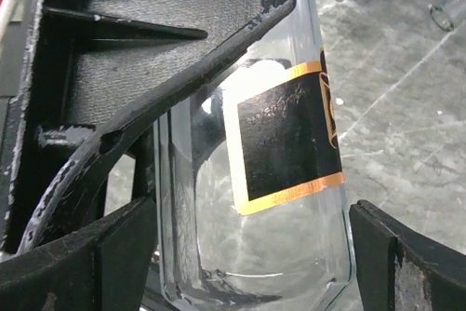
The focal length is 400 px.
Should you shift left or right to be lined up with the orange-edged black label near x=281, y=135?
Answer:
Right
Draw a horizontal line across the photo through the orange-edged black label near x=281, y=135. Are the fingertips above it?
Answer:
No
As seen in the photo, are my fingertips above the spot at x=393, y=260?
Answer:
Yes
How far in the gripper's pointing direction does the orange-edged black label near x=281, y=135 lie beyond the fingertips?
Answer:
1.1 centimetres
